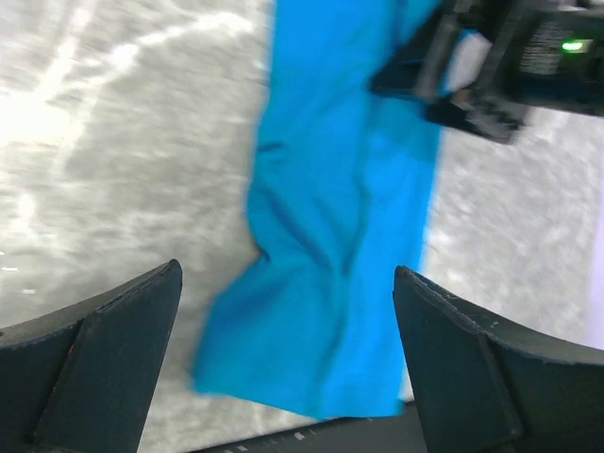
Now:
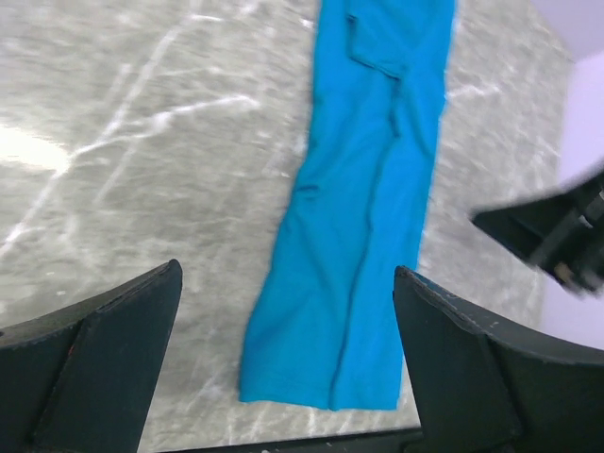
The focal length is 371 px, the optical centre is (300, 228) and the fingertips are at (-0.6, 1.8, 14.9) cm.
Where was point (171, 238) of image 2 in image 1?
[159, 209]
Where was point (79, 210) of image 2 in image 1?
[34, 186]
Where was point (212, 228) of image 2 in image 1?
[209, 192]
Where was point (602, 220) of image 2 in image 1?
out of view
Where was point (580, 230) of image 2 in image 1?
out of view
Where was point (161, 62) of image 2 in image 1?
out of view
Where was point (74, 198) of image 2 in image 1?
[23, 171]
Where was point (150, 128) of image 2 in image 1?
[111, 69]
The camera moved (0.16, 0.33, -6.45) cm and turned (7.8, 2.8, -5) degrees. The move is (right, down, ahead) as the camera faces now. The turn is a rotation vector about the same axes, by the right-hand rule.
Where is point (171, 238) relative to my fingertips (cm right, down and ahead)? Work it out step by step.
Same point in image 1: (159, 209)
Lens distortion: small
With the camera's turn undone = (159, 209) rotated by (-7.8, -2.8, 5) degrees = (138, 246)
Parallax in x = 138 − 171 = -33 px
Pixels from centre = 138 − 300 = -162 px
Depth = (focal length × move right − pixels from centre × move ahead) ÷ parallax = (371 × 0.16 − (-162) × (-6.45)) ÷ (-33) = (59.36 − 1044.9) ÷ (-33) = -985.54 ÷ (-33) = 29.9 cm
Right of the camera = (x − centre x) × depth ÷ focal length = (171 − 300) × 29.9 ÷ 371 = -10.4 cm
Down from the camera = (y − centre y) × depth ÷ focal length = (238 − 228) × 29.9 ÷ 371 = 0.8 cm
From the fingertips = (right, down, depth) − fingertips = (-10.4, 0.8, 29.9) − (-0.6, 1.8, 14.9) = (-9.8, -1.0, 15.0) cm
Between the fingers? no
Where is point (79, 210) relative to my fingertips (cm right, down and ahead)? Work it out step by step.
Same point in image 1: (34, 186)
Lens distortion: small
With the camera's turn undone = (34, 186) rotated by (-7.8, -2.8, 5) degrees = (11, 212)
Parallax in x = 11 − 79 = -68 px
Pixels from centre = 11 − 300 = -289 px
Depth = (focal length × move right − pixels from centre × move ahead) ÷ parallax = (371 × 0.16 − (-289) × (-6.45)) ÷ (-68) = (59.36 − 1864.05) ÷ (-68) = -1804.69 ÷ (-68) = 26.5 cm
Right of the camera ≈ -16.0 cm
Down from the camera ≈ -1.3 cm
From the fingertips = (right, down, depth) − fingertips = (-16.0, -1.3, 26.5) − (-0.6, 1.8, 14.9) = (-15.4, -3.1, 11.6) cm
Between the fingers? no
